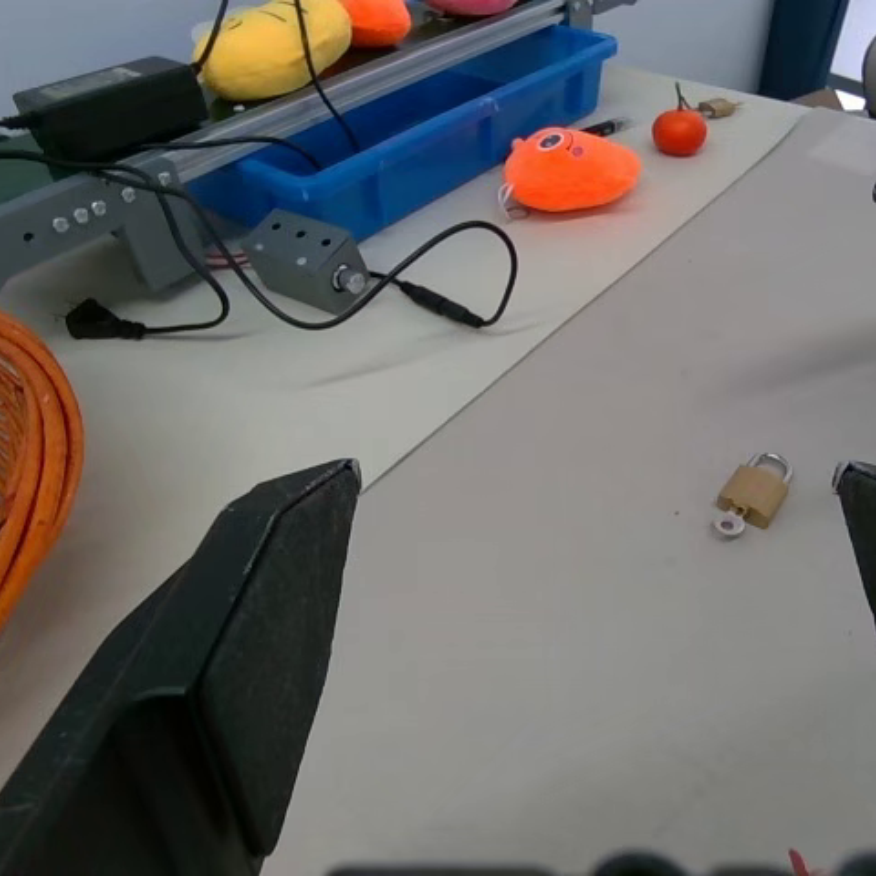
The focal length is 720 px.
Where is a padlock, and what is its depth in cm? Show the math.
Location: (756, 491)
Opposite edges: (734, 474), (782, 501)
Apparent size = sqrt((782 - 734)^2 + (501 - 474)^2) = 55 px
Real size: about 2.3 cm
Depth = focal length * real size / apparent size = 720 * 2.3 / 55 = 30.1 cm
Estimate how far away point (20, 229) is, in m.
0.372
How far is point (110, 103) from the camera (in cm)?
40.6
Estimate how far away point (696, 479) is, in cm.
33.1
